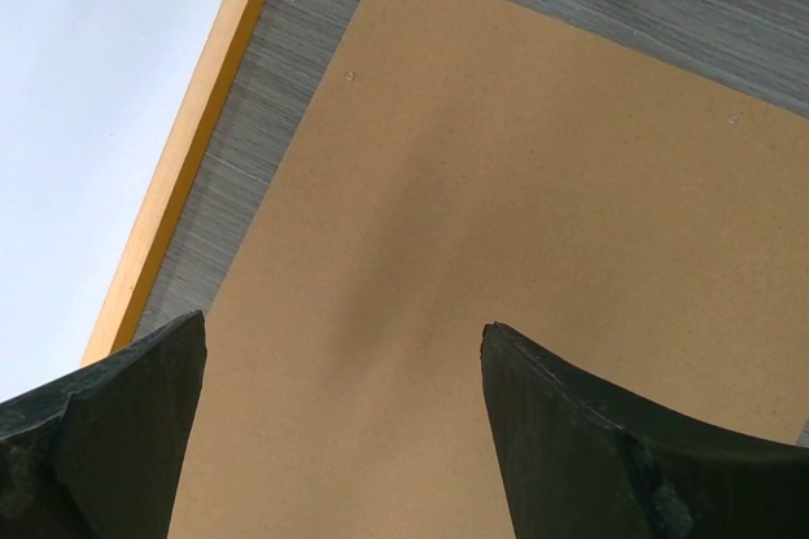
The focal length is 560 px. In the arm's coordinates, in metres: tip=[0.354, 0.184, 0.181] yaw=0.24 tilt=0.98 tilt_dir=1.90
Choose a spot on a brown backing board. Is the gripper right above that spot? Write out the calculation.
Brown backing board: pixel (530, 182)
Where the gripper would land: (386, 325)
Offset right in the picture ≈ 0.080 m
Offset up in the picture ≈ 0.077 m
Picture right, in the arm's axes = (cos(yaw), sin(yaw)) = (cos(0.24), sin(0.24)) = (0.971, 0.238)
Picture up, in the arm's axes = (-sin(yaw), cos(yaw)) = (-0.238, 0.971)
Move = offset right · picture right + offset up · picture up = 0.080 · (0.971, 0.238) + 0.077 · (-0.238, 0.971) = (0.059, 0.094) m
Goal = tip + move = (0.354, 0.184) + (0.059, 0.094) = (0.413, 0.278) m
Distance to move = √(0.059² + 0.094²) = 0.111 m
Lined up (within 0.02 m)? 0.111 ≥ 0.02, so no
